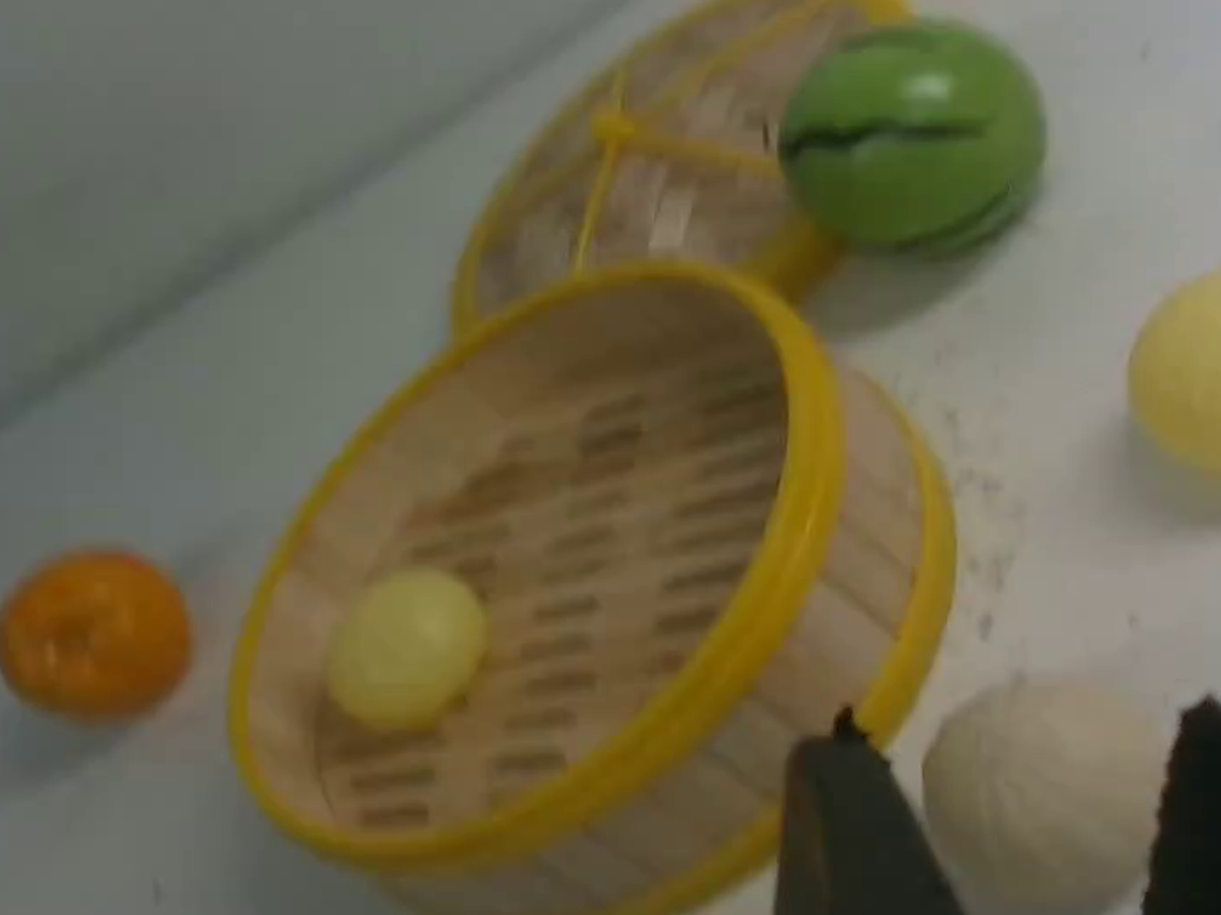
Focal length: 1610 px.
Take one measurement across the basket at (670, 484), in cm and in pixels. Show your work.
True size ≈ 18.7 cm
Opposite edges: (347, 864), (836, 368)
Apparent size = √((836 - 347)² + (864 - 368)²) = 697 px
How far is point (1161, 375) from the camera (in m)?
0.370
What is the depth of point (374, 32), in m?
0.810
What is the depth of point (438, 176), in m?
0.802
